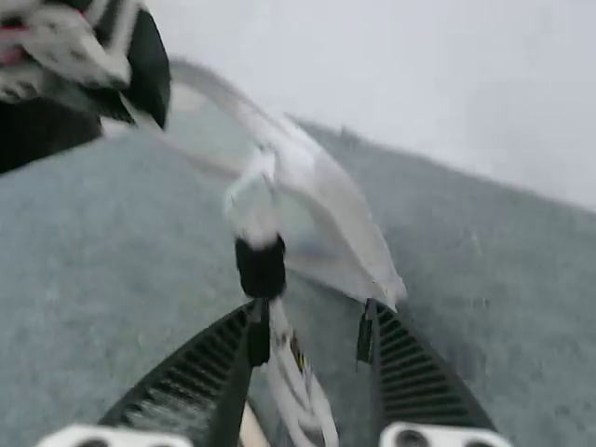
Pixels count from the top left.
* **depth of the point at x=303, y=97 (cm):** 57.1
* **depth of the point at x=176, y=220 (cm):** 41.8
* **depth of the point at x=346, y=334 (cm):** 28.8
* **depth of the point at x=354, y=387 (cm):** 25.7
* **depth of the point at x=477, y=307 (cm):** 30.1
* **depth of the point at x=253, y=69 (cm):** 61.2
